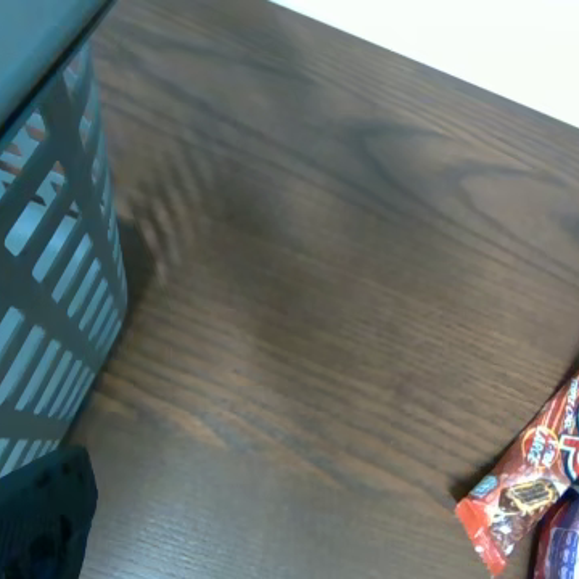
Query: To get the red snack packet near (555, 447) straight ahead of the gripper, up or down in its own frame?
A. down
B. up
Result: A. down
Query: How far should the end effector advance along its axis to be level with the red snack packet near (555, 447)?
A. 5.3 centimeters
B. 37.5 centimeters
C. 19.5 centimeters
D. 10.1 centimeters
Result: C. 19.5 centimeters
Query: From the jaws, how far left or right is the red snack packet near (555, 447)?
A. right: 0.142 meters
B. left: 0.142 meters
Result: A. right: 0.142 meters
